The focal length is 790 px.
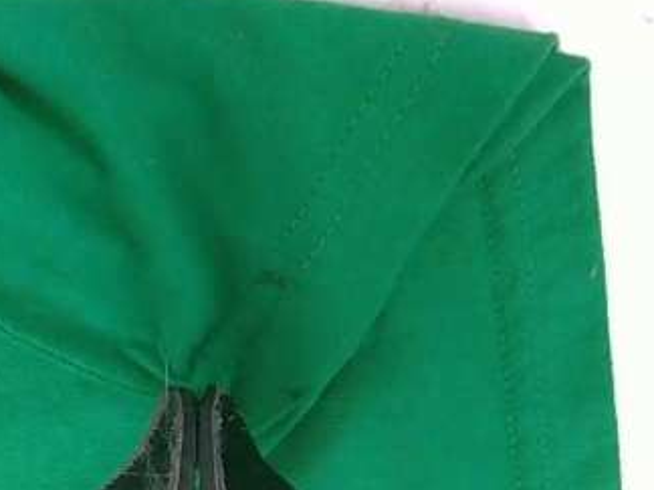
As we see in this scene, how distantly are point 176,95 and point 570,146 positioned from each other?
0.072 m

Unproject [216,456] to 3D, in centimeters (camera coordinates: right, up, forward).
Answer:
(-1.5, -2.9, 10.6)

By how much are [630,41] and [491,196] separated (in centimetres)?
3.7

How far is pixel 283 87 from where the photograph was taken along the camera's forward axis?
14.3 centimetres

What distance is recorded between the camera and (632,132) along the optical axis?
156 mm

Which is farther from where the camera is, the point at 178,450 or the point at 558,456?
the point at 558,456

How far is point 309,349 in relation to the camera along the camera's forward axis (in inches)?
5.91

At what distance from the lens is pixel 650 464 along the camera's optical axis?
0.558 ft

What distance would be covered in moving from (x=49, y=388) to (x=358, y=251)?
65mm

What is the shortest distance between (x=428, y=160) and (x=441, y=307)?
28mm

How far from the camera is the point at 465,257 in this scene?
6.06 inches

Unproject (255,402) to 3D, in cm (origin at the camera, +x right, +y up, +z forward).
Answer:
(-1.4, -3.0, 15.0)

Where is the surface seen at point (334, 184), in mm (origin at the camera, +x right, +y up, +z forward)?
(1, 11, 147)

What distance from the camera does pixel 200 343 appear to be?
14.7cm

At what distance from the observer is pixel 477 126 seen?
0.148 metres

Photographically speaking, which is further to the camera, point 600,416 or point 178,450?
point 600,416

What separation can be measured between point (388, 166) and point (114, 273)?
0.054 meters

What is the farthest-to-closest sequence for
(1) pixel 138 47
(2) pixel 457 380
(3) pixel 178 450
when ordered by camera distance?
(2) pixel 457 380 → (1) pixel 138 47 → (3) pixel 178 450

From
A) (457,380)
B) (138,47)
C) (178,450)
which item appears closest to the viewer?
(178,450)

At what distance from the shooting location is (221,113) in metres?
0.142

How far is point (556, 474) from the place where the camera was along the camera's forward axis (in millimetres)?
164
